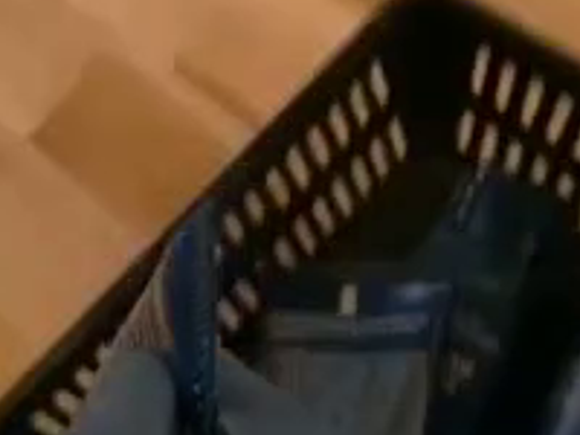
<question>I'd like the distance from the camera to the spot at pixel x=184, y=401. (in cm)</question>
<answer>9.0cm</answer>
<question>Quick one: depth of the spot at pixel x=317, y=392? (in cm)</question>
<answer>21.3cm</answer>
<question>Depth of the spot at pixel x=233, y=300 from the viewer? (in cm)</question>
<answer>22.1cm</answer>
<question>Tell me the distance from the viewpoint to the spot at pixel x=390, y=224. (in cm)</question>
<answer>24.3cm</answer>
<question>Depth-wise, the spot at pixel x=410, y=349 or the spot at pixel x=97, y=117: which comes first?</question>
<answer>the spot at pixel x=410, y=349</answer>
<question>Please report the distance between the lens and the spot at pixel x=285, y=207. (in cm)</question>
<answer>22.0cm</answer>
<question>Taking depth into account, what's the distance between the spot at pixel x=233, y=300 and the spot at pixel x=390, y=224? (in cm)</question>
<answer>4.6cm</answer>
